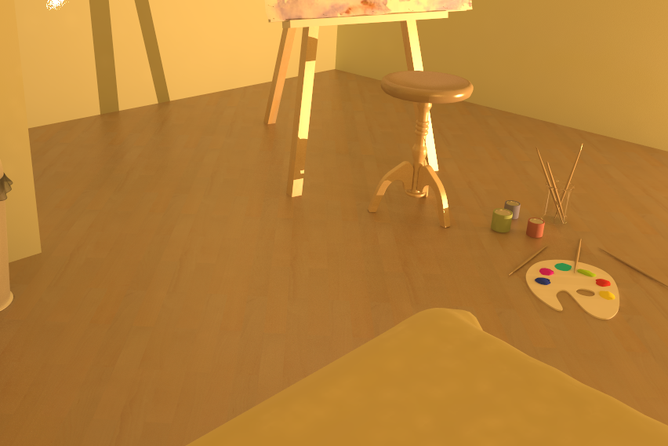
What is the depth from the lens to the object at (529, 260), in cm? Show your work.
Edges: (508, 275), (546, 245)
Actual span across the view ≈ 17.1 cm
Span in pixels = √((546 − 508)² + (275 − 245)²) = 48 px
Focal length ≈ 700 px
Distance from the camera = focal length × actual span / span in pixels = 700 × 17.1 / 48 = 249.4 cm
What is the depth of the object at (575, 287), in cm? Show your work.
Edges: (525, 278), (618, 295)
Actual span across the view ≈ 31.6 cm
Span in pixels = √((618 − 525)² + (295 − 278)²) = 95 px
Distance from the camera = focal length × actual span / span in pixels = 700 × 31.6 / 95 = 232.8 cm
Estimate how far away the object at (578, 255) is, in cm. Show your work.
Edges: (580, 239), (575, 271)
Actual span across the view ≈ 12.0 cm
Span in pixels = √((580 − 575)² + (271 − 239)²) = 32 px
Distance from the camera = focal length × actual span / span in pixels = 700 × 12.0 / 32 = 262.5 cm
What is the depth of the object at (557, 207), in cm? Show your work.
Edges: (567, 189), (560, 223)
Actual span across the view ≈ 14.1 cm
Span in pixels = √((567 − 560)² + (223 − 189)²) = 35 px
Distance from the camera = focal length × actual span / span in pixels = 700 × 14.1 / 35 = 282.0 cm
